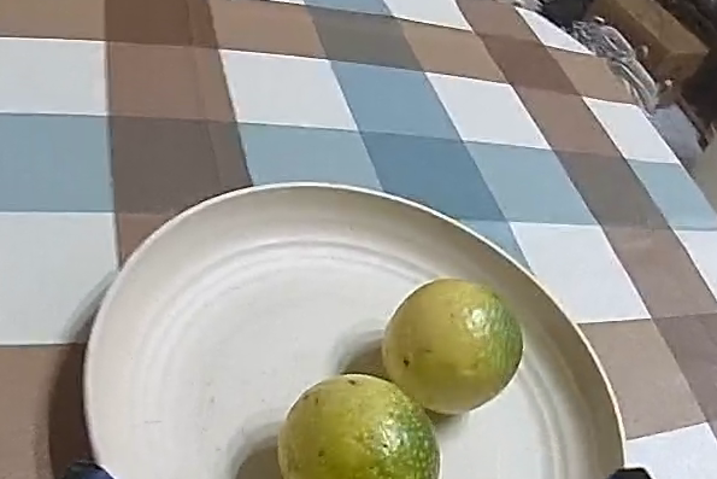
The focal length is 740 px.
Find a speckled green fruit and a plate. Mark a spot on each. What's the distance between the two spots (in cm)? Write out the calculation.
Speckled green fruit: pixel (359, 453), depth ≈ 20.6 cm
Plate: pixel (258, 295), depth ≈ 28.6 cm
Gap across the image ≈ 5.8 cm
Depth gap = 28.6 - 20.6 = 8.0 cm
Total distance = √(gap across the image² + depth gap²) = √(5.8² + 8.0²) = 9.9 cm
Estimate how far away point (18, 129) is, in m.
0.309
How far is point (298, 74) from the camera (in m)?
0.406
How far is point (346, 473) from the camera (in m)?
0.205
